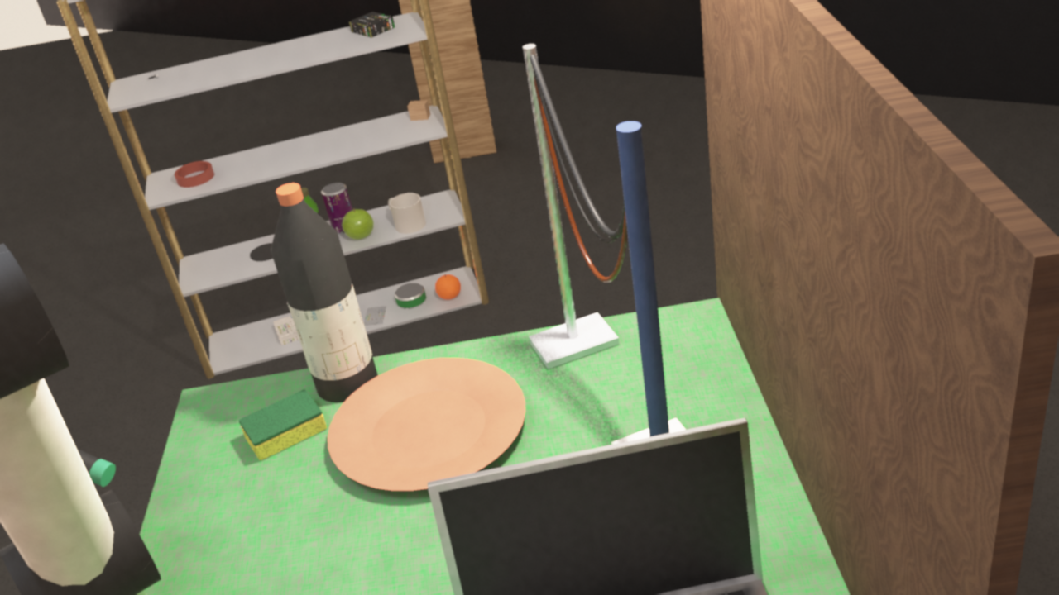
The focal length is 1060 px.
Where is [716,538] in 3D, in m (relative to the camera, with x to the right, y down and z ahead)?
(0.188, 0.242, 1.061)

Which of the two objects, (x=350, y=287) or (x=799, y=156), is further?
(x=350, y=287)

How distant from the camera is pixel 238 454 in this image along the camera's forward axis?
1.396m

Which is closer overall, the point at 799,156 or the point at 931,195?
the point at 931,195

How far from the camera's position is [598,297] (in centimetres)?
285.4

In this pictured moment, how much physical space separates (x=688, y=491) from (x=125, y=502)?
1.796 m

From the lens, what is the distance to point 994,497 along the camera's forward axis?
0.665 meters

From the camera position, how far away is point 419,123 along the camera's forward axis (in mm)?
2703

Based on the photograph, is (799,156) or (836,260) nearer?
(836,260)

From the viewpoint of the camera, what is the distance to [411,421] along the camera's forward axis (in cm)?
139.3

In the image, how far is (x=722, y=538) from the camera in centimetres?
106.2

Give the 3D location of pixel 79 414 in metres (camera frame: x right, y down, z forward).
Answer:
(-1.169, 0.304, 2.751)

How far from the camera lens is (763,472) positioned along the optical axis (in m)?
1.230

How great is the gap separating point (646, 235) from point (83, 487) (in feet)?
1.887

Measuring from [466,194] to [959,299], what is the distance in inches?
83.20

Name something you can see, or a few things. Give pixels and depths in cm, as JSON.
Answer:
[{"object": "bottle", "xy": [321, 298], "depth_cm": 136.2}]

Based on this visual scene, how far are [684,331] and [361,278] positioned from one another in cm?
178.6

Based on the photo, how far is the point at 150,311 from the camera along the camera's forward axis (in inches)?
123.18
